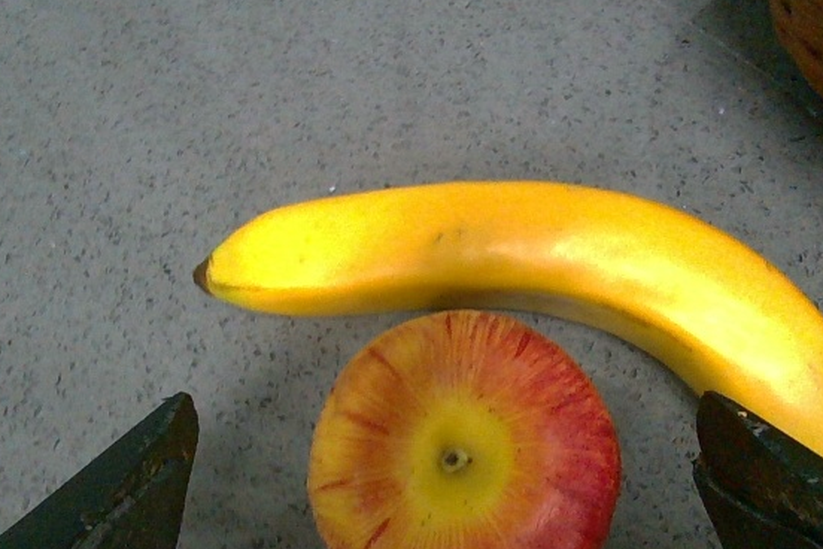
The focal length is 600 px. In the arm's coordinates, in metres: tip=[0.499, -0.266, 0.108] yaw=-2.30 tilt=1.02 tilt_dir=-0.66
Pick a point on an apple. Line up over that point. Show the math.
Apple: at (465, 470)
Going straight down, the gripper lands at: (435, 424)
Gap right in the image ≈ 0.005 m
Gap up in the image ≈ -0.009 m
Image right, in the arm's axes = (cos(yaw), sin(yaw)) = (cos(-2.30), sin(-2.30)) = (-0.666, -0.746)
Image up, in the arm's axes = (-sin(yaw), cos(yaw)) = (0.746, -0.666)
Move = gap right × image right + gap up × image up = 0.005 × (-0.666, -0.746) + (-0.009) × (0.746, -0.666) = (-0.010, 0.002) m
New position = tip + move = (0.499, -0.266) + (-0.010, 0.002) = (0.489, -0.264) m
Length of the move = √((-0.010)² + 0.002²) = 0.010 m
Lined up already (within 0.02 m)? 0.010 < 0.02, so yes
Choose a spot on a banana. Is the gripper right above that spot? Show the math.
Banana: at (533, 261)
Going straight down, the gripper lands at: (435, 424)
Gap right in the image ≈ 0.027 m
Gap up in the image ≈ 0.049 m
Image right, in the arm's axes = (cos(yaw), sin(yaw)) = (cos(-2.30), sin(-2.30)) = (-0.666, -0.746)
Image up, in the arm's axes = (-sin(yaw), cos(yaw)) = (0.746, -0.666)
Move = gap right × image right + gap up × image up = 0.027 × (-0.666, -0.746) + 0.049 × (0.746, -0.666) = (0.019, -0.053) m
New position = tip + move = (0.499, -0.266) + (0.019, -0.053) = (0.518, -0.319) m
Length of the move = √(0.019² + (-0.053)²) = 0.056 m
Lined up (within 0.02 m)? 0.056 ≥ 0.02, so no
